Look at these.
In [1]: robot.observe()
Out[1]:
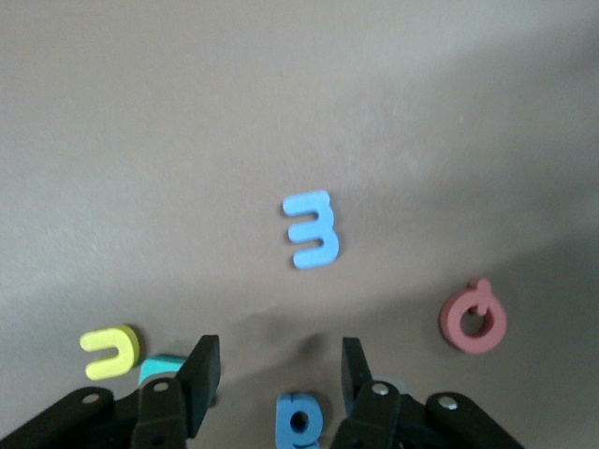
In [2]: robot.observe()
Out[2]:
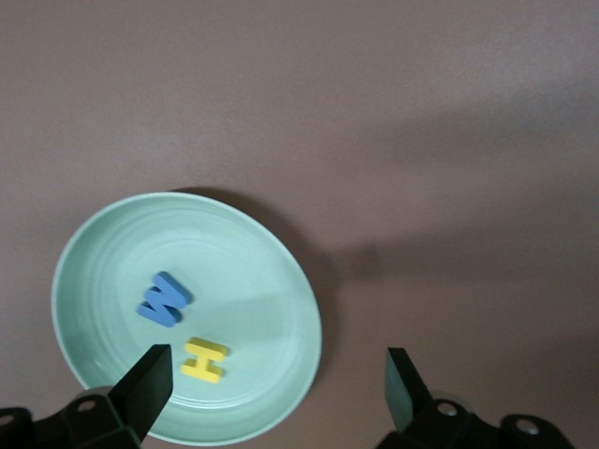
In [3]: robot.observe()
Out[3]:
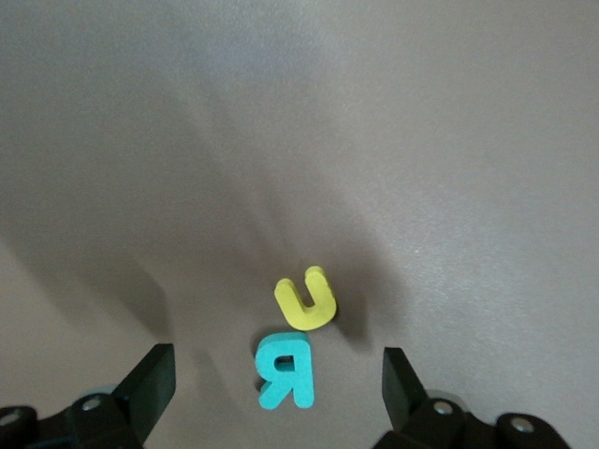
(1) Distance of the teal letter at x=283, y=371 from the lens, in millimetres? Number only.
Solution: 163
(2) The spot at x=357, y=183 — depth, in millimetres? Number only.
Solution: 153
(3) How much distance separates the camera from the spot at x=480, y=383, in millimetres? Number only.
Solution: 168
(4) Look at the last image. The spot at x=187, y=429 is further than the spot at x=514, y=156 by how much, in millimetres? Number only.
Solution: 29
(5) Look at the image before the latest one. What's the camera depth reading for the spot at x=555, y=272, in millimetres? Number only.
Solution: 249
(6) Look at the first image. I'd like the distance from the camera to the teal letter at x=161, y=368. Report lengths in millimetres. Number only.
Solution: 177
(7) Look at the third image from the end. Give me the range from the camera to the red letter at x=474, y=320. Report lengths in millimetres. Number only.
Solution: 197
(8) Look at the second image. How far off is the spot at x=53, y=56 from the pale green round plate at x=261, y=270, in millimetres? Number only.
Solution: 208
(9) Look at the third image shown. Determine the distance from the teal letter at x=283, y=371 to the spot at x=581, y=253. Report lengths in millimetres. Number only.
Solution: 140
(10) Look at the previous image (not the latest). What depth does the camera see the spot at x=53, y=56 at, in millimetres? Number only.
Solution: 250
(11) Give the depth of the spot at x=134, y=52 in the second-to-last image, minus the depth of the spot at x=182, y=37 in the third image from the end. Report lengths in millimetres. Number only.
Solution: 59
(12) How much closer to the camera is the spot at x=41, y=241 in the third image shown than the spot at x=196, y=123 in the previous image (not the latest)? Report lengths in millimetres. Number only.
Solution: 89
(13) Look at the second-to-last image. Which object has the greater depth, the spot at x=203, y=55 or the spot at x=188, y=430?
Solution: spot at x=188, y=430
